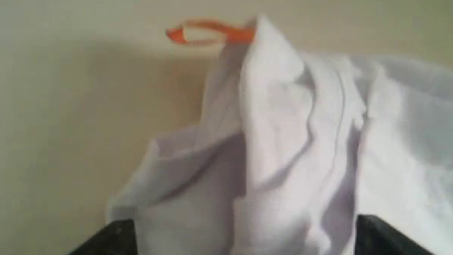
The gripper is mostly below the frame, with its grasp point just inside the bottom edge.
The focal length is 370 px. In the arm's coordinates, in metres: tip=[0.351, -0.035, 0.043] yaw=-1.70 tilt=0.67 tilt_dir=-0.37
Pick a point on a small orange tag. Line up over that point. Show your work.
Small orange tag: at (176, 36)
Going straight down, the gripper lands at: (246, 244)
Error right in the image: about -0.027 m
Error up in the image: about 0.115 m
Image right, in the arm's axes = (cos(yaw), sin(yaw)) = (cos(-1.70), sin(-1.70)) = (-0.129, -0.992)
Image up, in the arm's axes = (-sin(yaw), cos(yaw)) = (0.992, -0.129)
Move = error right * image right + error up * image up = -0.027 * (-0.129, -0.992) + 0.115 * (0.992, -0.129) = (0.118, 0.012) m
New position = tip + move = (0.351, -0.035) + (0.118, 0.012) = (0.469, -0.023) m
Distance to move = sqrt(0.118^2 + 0.012^2) = 0.119 m
Lined up before moving (within 0.02 m)? 0.119 >= 0.02, so no
